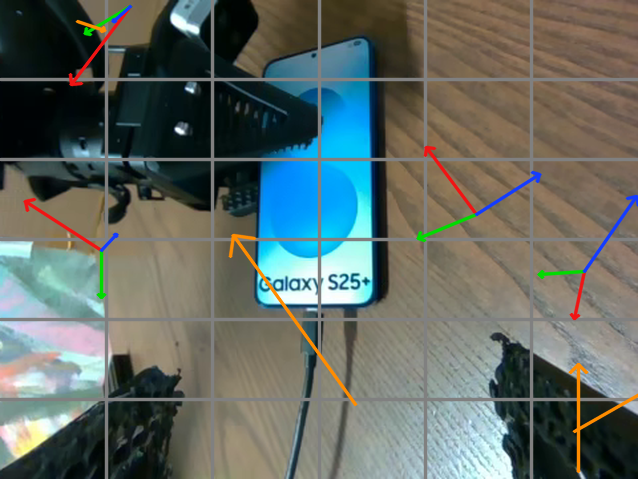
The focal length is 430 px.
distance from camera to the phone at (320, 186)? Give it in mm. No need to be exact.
249 mm
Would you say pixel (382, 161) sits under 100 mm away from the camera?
no
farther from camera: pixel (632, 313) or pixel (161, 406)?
pixel (632, 313)
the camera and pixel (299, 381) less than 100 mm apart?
no
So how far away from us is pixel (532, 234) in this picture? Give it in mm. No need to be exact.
167 mm
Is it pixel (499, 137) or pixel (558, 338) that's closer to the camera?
pixel (558, 338)
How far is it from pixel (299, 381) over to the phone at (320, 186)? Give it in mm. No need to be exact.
123 mm
